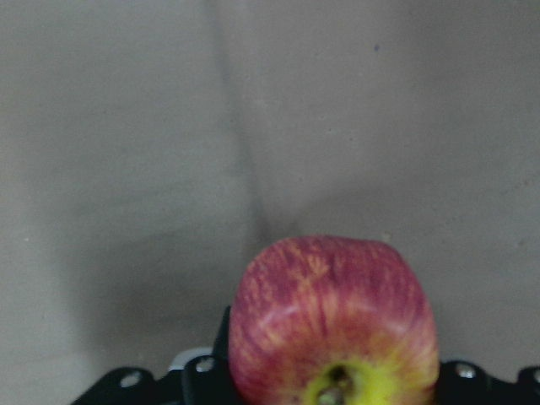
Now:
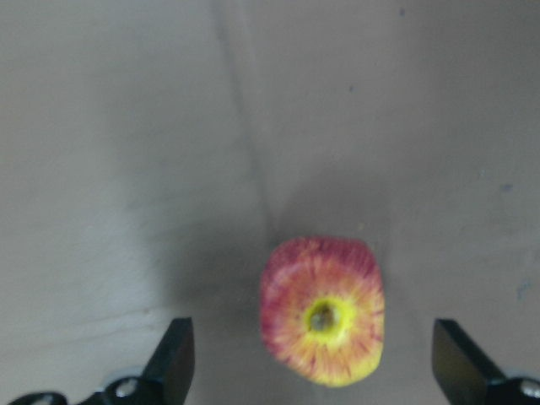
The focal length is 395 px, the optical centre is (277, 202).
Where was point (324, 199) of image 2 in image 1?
[338, 204]
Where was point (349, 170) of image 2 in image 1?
[372, 165]
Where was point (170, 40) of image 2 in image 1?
out of view
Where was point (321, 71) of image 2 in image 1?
[337, 34]
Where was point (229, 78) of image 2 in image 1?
[213, 44]
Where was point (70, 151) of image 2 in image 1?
[9, 141]
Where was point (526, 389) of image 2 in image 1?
on the gripper
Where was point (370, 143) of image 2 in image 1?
[400, 130]
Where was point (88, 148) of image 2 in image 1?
[32, 137]
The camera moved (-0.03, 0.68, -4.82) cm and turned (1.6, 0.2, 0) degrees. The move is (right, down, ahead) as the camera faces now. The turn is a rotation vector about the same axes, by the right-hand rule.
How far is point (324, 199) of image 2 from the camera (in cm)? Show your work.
Match in image 1: (338, 204)
Lens distortion: small
With the camera's turn undone = (338, 204) rotated by (-1.6, -0.2, 0) degrees = (337, 215)
Disparity in y = 215 − 199 = 16 px
Pixels from centre = 215 − 202 = 13 px
Depth = (focal length × move down − pixels from centre × move ahead) ÷ disparity = (395 × 0.68 − 13 × (-4.82)) ÷ 16 = (268.6 − (-62.66)) ÷ 16 = 331.26 ÷ 16 = 20.7 cm
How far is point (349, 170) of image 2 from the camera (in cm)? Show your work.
Match in image 1: (372, 165)
Lens distortion: small
With the camera's turn undone = (372, 165) rotated by (-1.6, -0.2, 0) degrees = (370, 176)
Disparity in x = 370 − 349 = 21 px
Pixels from centre = 370 − 277 = 93 px
Depth = (focal length × move right − pixels from centre × move ahead) ÷ disparity = (395 × (-0.03) − 93 × (-4.82)) ÷ 21 = (-11.85 − (-448.26)) ÷ 21 = 436.41 ÷ 21 = 20.8 cm
